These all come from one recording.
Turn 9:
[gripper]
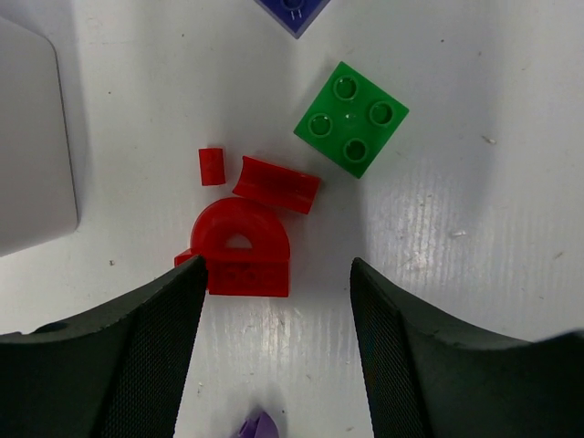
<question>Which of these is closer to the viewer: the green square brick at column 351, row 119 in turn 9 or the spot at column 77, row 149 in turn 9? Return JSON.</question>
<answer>{"estimate": "green square brick at column 351, row 119 in turn 9"}</answer>
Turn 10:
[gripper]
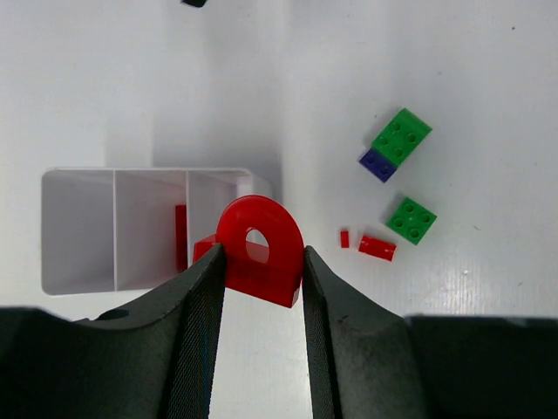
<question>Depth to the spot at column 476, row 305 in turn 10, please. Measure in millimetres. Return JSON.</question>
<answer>{"estimate_mm": 299}</answer>
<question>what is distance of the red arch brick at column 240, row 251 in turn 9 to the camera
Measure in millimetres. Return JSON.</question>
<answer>{"estimate_mm": 154}</answer>
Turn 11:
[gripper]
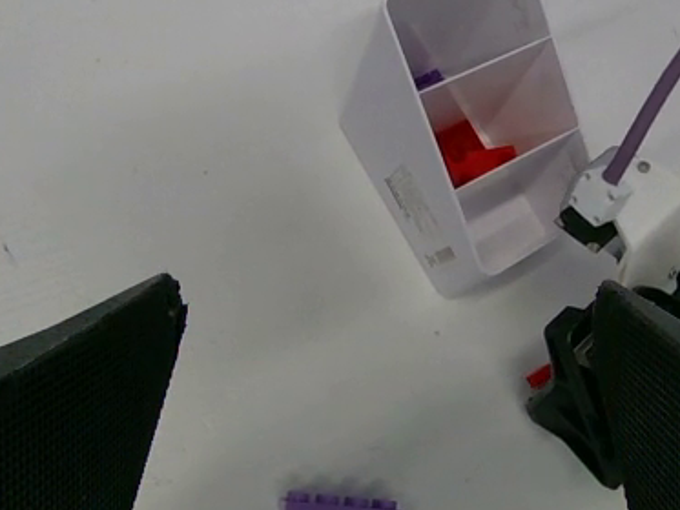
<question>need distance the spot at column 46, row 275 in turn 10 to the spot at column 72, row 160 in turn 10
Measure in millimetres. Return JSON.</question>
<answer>{"estimate_mm": 206}</answer>
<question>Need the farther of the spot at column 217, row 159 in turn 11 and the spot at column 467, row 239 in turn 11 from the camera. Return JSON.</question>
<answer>{"estimate": "spot at column 217, row 159 in turn 11"}</answer>
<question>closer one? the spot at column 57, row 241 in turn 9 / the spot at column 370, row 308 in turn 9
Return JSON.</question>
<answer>{"estimate": "spot at column 370, row 308 in turn 9"}</answer>
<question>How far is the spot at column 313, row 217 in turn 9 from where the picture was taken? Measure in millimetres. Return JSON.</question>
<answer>{"estimate_mm": 159}</answer>
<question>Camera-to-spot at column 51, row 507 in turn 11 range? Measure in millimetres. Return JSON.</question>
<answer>{"estimate_mm": 105}</answer>
